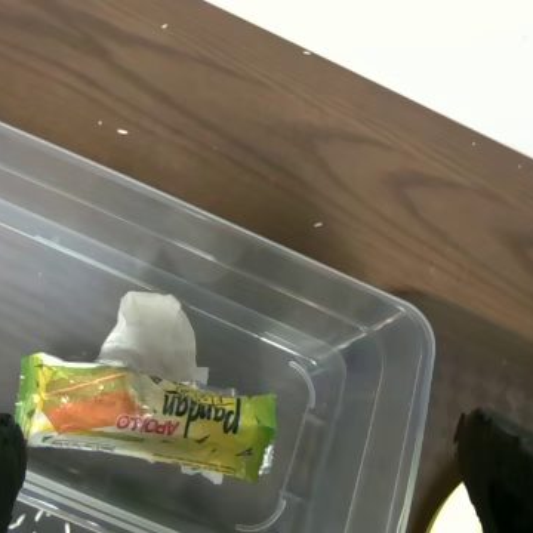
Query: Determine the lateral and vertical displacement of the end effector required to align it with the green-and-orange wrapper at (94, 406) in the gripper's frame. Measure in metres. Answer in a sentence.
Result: It's 0.072 metres left and 0.097 metres down in the gripper's frame.
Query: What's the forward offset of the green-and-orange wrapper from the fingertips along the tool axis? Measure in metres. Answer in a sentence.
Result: Only counting the approach direction, the green-and-orange wrapper is forward of the fingertip plane by 0.116 metres.
